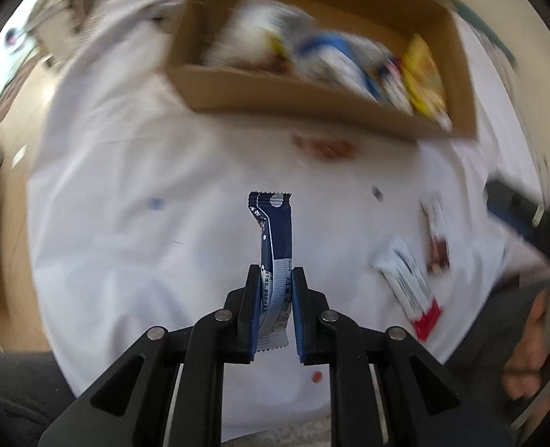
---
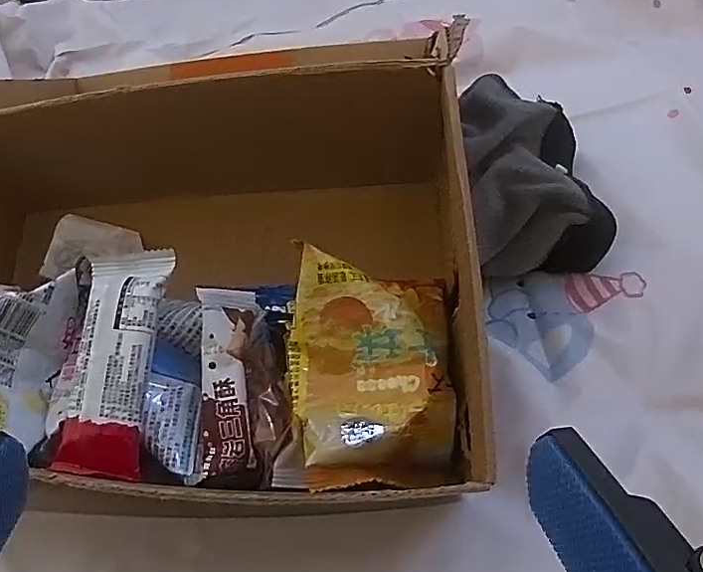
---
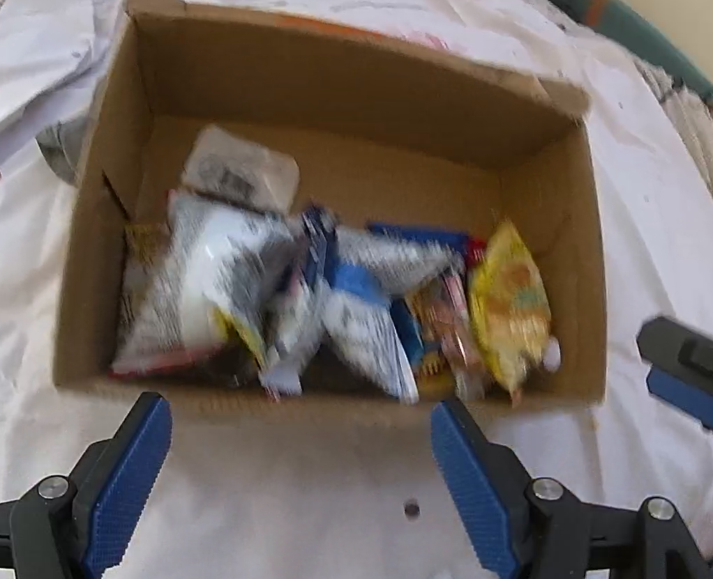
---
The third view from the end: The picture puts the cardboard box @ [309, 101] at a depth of 14.6 cm.
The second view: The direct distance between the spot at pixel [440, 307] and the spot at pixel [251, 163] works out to 13.4 cm.
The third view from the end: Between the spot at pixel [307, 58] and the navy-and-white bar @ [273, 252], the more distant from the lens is the spot at pixel [307, 58].
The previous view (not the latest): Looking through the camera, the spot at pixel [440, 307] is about 28.3 cm away.
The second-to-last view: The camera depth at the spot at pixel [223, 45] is 65.6 cm.
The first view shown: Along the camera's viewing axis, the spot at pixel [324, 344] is 6.9 cm out.
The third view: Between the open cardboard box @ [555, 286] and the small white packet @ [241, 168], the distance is 22.1 cm.
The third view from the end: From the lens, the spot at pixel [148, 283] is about 14.9 cm away.
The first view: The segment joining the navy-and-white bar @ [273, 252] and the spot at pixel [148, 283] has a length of 11.1 cm.
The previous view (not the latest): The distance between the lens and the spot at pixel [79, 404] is 24.0 cm.
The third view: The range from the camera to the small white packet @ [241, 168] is 25.9 cm.
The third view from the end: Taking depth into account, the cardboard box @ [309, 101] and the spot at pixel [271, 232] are 10.4 cm apart.
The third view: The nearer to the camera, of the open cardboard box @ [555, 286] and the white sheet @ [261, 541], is the white sheet.
